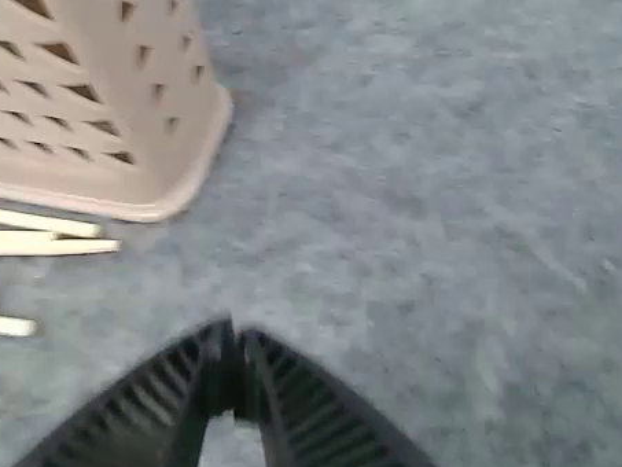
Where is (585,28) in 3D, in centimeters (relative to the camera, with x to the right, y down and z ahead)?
(10.7, -8.0, 24.8)

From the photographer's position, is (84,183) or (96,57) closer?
(96,57)

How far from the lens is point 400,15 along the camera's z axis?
0.882 ft

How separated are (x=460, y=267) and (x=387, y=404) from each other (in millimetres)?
50

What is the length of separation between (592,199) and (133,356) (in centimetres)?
15.7

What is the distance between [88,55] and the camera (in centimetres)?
16.3

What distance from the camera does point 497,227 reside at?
206 millimetres

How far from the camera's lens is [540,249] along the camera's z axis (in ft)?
0.655

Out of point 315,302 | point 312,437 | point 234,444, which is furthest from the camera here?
point 315,302

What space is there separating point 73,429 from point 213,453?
0.094 m

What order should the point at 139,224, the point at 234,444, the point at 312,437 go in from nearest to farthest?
the point at 312,437 < the point at 234,444 < the point at 139,224

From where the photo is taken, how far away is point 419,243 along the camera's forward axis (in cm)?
20.7

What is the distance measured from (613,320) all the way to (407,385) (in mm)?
62

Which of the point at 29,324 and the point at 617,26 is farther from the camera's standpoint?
the point at 617,26

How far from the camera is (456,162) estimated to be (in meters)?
0.222

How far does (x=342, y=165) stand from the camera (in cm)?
22.8

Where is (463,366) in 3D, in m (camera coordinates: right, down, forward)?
(0.044, 0.038, 0.183)

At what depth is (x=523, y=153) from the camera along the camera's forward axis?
0.221 metres

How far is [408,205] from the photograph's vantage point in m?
0.215

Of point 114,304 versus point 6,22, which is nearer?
point 6,22

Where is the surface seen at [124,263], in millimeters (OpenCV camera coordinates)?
(-66, 10, 217)

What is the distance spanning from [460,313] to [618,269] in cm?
4.9

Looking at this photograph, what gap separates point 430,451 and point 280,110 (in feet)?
0.457
